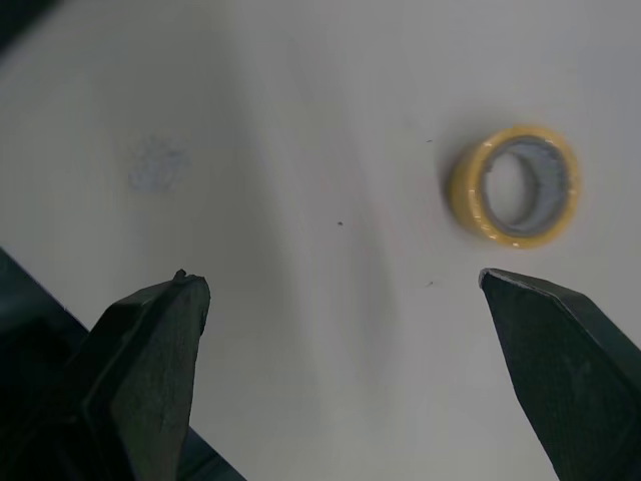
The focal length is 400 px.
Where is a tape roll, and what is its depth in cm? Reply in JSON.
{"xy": [544, 152], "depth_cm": 14.6}
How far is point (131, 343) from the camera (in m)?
0.061
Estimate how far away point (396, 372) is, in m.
0.159
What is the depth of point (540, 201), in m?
0.150
